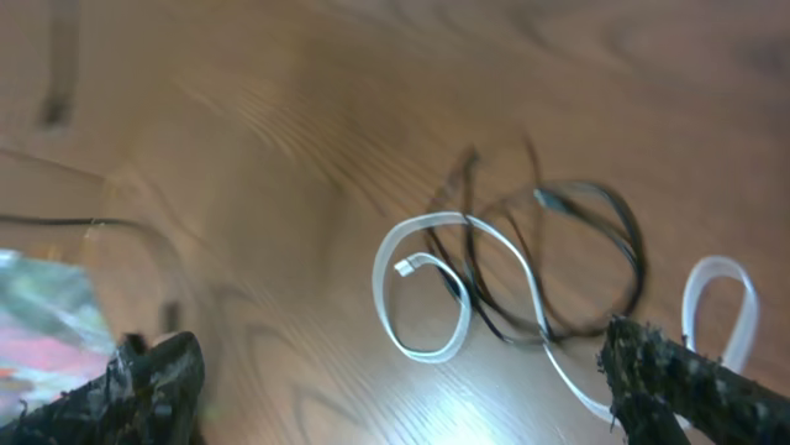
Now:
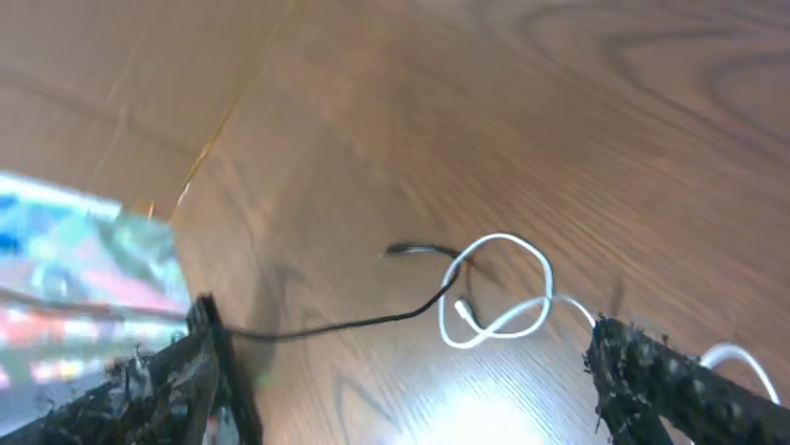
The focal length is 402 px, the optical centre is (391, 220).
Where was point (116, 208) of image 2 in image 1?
[7, 256]
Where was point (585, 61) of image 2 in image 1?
[499, 33]
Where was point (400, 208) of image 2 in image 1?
[338, 202]
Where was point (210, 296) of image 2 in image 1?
[138, 334]
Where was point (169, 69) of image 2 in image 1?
[59, 91]
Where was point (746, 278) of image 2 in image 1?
[673, 208]
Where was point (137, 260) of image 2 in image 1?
[43, 313]
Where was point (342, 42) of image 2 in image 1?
[255, 46]
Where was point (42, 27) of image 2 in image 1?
out of view
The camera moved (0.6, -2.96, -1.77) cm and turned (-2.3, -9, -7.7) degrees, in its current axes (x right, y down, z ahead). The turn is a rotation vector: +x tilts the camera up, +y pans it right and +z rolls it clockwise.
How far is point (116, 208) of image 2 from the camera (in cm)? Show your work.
Same point in image 1: (7, 256)
Lens distortion: small
Without the rotation = (7, 256) rotated by (2.3, 9, 7.7) degrees = (113, 195)
Shift in y = 195 − 208 = -13 px
Pixels from centre = 195 − 220 = -25 px
Depth = (focal length × move down − pixels from centre × move ahead) ÷ shift = (402 × (-2.96) − (-25) × (-1.77)) ÷ (-13) = (-1189.92 − 44.25) ÷ (-13) = -1234.17 ÷ (-13) = 94.9 cm
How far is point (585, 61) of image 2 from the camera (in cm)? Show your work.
Same point in image 1: (499, 33)
Lens distortion: small
Without the rotation = (499, 33) rotated by (2.3, 9, 7.7) degrees = (601, 22)
Shift in y = 22 − 61 = -39 px
Pixels from centre = 22 − 220 = -198 px
Depth = (focal length × move down − pixels from centre × move ahead) ÷ shift = (402 × (-2.96) − (-198) × (-1.77)) ÷ (-39) = (-1189.92 − 350.46) ÷ (-39) = -1540.38 ÷ (-39) = 39.5 cm
